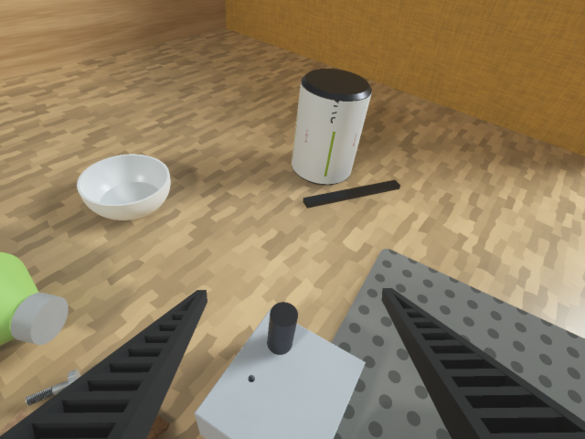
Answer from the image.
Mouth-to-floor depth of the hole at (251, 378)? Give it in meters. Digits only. 0.006
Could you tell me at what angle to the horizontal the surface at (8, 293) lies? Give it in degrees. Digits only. 36
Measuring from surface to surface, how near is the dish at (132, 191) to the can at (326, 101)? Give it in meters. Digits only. 0.141
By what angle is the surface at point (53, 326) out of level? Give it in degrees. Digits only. 90
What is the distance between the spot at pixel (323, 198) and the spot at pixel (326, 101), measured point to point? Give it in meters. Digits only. 0.102
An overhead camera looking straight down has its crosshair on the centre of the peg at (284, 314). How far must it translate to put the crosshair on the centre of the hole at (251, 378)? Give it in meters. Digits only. 0.028
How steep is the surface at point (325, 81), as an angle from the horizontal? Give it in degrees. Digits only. 0
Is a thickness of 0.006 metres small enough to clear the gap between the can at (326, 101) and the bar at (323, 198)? Yes.
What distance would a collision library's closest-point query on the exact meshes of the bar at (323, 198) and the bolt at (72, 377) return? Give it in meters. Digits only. 0.241
